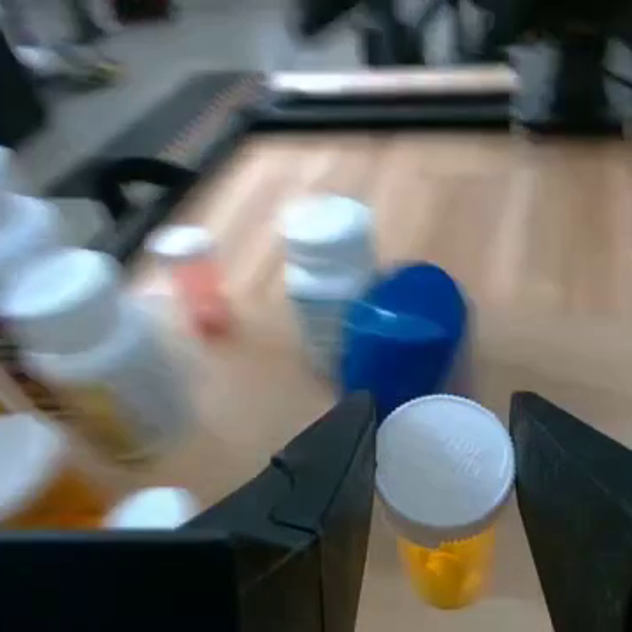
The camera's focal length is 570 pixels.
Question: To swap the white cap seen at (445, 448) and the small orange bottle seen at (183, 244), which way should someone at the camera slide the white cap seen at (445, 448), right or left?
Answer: Left

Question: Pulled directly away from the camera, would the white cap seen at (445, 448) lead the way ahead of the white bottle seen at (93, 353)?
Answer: No

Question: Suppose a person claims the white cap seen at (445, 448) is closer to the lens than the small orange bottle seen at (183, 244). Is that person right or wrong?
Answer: Right

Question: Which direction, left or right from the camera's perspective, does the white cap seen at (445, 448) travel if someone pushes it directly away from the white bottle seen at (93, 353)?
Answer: Right

